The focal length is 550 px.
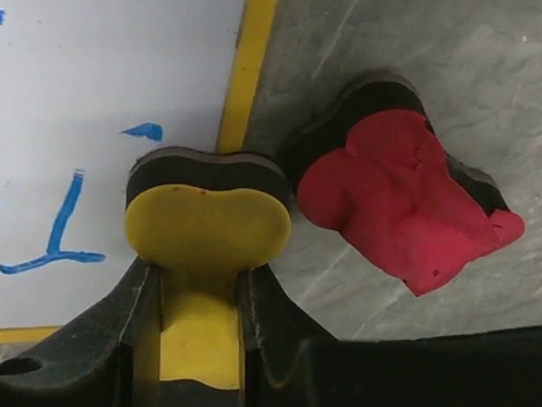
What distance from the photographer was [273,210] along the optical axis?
12.3 cm

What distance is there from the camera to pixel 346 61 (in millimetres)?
126

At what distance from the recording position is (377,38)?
12.4cm

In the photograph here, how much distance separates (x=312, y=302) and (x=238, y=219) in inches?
3.02

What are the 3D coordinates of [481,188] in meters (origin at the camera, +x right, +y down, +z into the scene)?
(0.056, -0.004, 0.151)

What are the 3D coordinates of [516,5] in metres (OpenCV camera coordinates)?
(0.055, -0.045, 0.128)

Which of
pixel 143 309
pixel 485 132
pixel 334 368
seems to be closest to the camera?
pixel 334 368

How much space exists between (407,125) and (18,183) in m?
0.089

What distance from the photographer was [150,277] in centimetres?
11.9

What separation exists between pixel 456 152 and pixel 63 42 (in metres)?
0.108

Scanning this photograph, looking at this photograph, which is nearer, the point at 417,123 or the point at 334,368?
the point at 334,368

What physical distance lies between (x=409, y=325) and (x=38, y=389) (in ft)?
0.620

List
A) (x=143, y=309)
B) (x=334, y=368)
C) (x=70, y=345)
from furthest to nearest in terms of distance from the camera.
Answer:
(x=143, y=309), (x=70, y=345), (x=334, y=368)

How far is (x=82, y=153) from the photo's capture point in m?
0.122

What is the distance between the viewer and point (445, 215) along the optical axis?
13.7 centimetres

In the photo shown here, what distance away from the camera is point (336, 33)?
0.121m

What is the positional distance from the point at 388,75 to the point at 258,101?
3.2cm

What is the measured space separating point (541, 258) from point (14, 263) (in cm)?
18.0

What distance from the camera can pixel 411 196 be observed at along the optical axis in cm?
13.1

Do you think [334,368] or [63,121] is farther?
[63,121]

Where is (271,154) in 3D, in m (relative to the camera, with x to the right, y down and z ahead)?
(0.000, -0.012, 0.139)

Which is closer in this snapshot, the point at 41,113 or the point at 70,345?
the point at 70,345

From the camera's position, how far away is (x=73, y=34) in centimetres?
10.2
